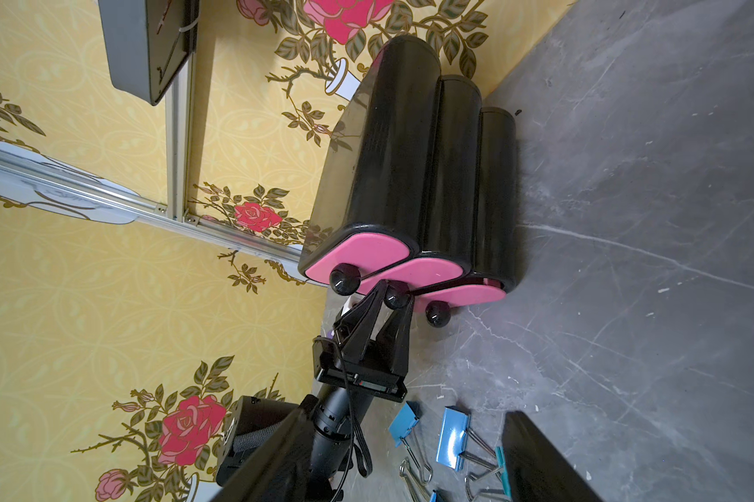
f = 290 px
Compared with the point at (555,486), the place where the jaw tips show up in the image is higher.
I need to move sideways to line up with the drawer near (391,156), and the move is 1 centimeter left.
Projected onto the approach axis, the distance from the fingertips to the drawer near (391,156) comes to 18 centimeters.
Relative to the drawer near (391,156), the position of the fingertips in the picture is lower.
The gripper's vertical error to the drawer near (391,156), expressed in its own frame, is 5 centimeters up.
